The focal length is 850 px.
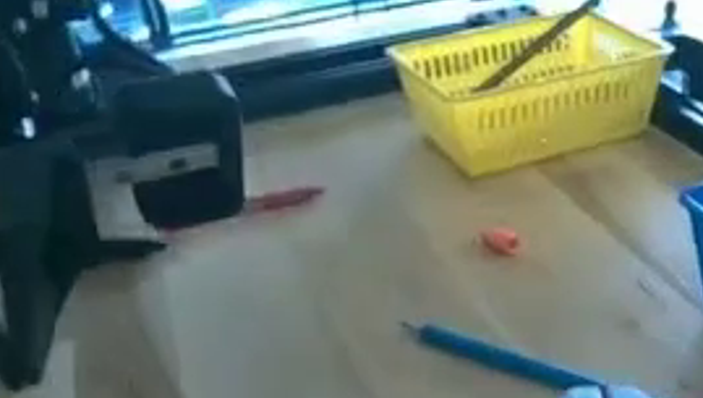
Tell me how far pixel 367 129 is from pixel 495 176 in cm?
12.0

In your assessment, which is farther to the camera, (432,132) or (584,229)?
(432,132)

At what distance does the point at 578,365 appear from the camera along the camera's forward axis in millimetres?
343

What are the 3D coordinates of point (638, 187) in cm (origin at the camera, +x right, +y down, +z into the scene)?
(16.5, -0.8, 47.0)

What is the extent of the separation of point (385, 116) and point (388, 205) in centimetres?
12.9

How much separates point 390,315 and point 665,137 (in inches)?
9.28

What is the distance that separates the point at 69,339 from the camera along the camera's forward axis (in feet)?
1.396

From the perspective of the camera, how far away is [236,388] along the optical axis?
370 mm

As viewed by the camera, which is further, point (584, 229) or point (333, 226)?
point (333, 226)

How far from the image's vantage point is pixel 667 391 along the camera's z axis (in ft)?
1.043

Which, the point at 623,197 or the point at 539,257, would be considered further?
the point at 623,197

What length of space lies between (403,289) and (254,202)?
0.135m

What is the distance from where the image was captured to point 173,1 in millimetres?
3633

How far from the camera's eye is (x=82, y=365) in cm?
40.4

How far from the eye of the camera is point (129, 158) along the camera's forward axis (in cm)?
32.4

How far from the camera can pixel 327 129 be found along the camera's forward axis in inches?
23.75

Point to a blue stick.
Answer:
[568, 380]

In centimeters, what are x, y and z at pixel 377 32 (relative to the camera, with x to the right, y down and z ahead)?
(2.6, -13.6, 72.8)
